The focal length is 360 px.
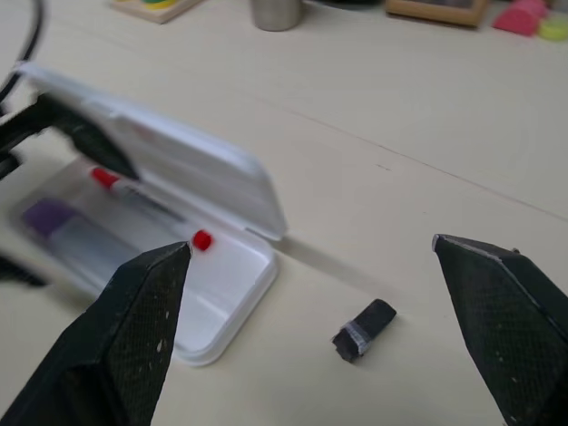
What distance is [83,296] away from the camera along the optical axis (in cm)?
23.6

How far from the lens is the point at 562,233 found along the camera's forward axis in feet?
0.886

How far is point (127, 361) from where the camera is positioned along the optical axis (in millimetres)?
62

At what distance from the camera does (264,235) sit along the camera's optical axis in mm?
245

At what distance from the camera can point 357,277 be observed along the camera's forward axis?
24.3 centimetres

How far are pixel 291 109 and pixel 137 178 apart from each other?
0.189 metres

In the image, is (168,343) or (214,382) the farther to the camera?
(214,382)

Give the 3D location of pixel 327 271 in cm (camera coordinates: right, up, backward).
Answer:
(2.9, -4.0, -24.6)

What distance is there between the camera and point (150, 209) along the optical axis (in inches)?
10.88

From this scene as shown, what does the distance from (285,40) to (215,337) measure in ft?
1.274

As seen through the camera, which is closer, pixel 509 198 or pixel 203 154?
pixel 203 154

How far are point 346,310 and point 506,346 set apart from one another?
0.162 m

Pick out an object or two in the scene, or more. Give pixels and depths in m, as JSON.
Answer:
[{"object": "lavender marker", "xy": [51, 215], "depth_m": 0.274}, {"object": "red marker", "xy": [149, 213], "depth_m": 0.274}, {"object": "pencil case", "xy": [231, 295], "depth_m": 0.230}]

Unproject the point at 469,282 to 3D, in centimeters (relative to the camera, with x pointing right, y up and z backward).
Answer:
(4.4, -1.6, -8.4)

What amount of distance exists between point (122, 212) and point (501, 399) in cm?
26.7

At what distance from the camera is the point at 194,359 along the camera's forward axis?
21.0 cm

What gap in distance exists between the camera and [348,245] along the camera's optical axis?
0.846 ft

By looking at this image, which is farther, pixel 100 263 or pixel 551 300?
pixel 100 263
